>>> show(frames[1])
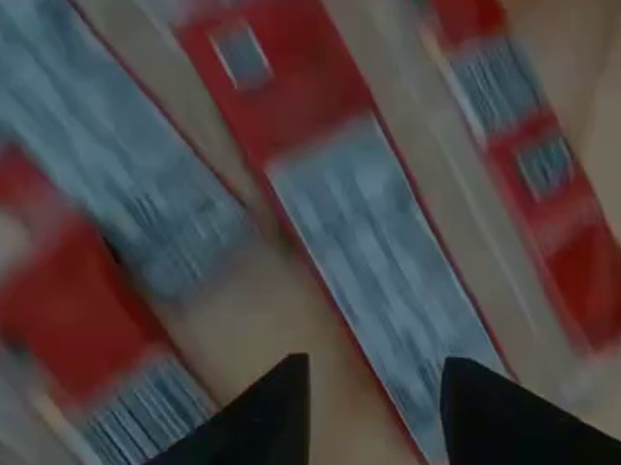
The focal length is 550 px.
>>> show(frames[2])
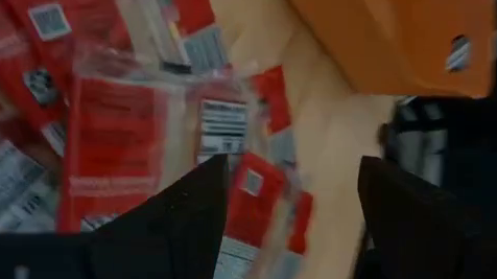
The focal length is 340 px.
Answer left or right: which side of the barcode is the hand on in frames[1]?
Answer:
right
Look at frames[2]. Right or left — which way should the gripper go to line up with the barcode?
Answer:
left
